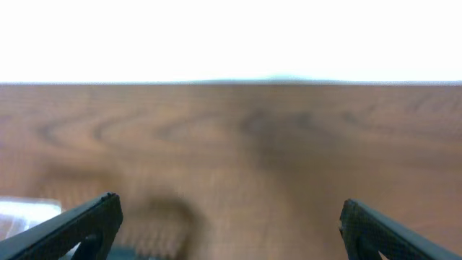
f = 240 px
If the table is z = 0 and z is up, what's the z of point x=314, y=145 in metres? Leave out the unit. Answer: 0.000
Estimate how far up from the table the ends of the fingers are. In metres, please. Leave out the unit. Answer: 0.240
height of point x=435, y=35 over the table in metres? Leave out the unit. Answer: 0.107
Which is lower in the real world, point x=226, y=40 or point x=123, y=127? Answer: point x=123, y=127
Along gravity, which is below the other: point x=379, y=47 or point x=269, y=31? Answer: point x=379, y=47
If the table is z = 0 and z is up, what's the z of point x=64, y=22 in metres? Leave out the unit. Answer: 0.139
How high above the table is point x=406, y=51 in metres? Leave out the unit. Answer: 0.078
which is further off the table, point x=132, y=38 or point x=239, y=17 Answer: point x=239, y=17
